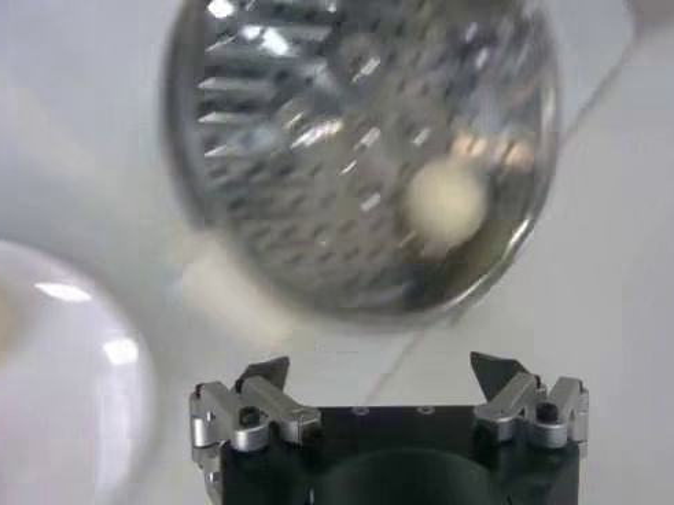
In this photo, of the point at x=249, y=125 and the point at x=39, y=207, the more distant one is the point at x=39, y=207.
Between the point at x=500, y=24 and the point at x=136, y=203, the one closer to the camera is the point at x=500, y=24.
The depth of the point at x=590, y=58 exceeds that of the point at x=261, y=28 by 34.6 centimetres.
The segment joining the point at x=261, y=28 and the point at x=39, y=207 has a length of 25.4 centimetres.
Along the camera's viewing axis, the point at x=205, y=379 is 48.4 centimetres out.
